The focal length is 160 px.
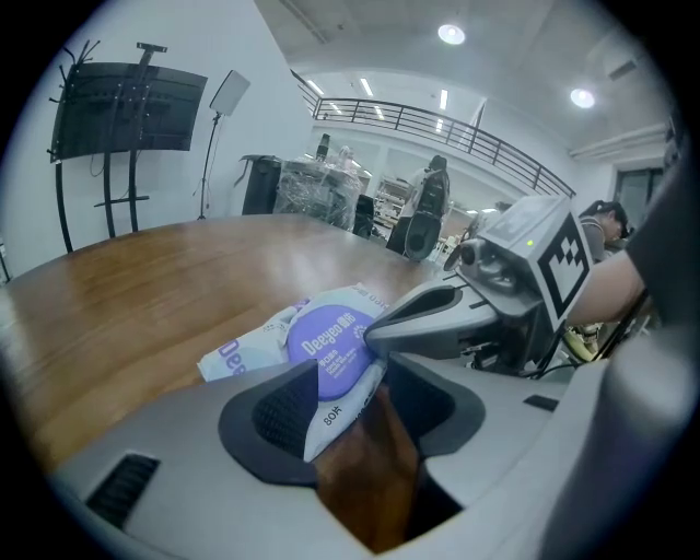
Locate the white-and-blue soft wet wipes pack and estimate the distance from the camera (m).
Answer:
(246, 349), 0.106 m

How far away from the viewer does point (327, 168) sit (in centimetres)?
97.1

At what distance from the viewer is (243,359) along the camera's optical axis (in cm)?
10.1

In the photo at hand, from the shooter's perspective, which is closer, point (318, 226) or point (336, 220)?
point (318, 226)

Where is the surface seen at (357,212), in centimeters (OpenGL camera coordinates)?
(6.1, 82.8, -200.2)

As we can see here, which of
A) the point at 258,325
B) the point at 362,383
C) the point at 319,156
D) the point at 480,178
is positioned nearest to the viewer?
the point at 362,383

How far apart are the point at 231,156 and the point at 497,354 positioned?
96.41 inches

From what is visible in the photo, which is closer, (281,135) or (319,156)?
(319,156)

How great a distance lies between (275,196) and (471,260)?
183.7 cm

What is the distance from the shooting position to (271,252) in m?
0.307

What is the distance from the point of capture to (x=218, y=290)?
0.578 ft

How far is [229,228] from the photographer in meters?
0.339

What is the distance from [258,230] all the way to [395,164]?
4.893 metres

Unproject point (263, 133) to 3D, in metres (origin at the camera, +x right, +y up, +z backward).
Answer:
(-1.160, 1.881, -1.584)

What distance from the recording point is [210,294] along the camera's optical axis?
0.165 m

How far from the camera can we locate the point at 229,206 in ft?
5.396

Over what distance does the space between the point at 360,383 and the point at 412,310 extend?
0.259ft

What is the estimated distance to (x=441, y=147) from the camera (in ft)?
9.795
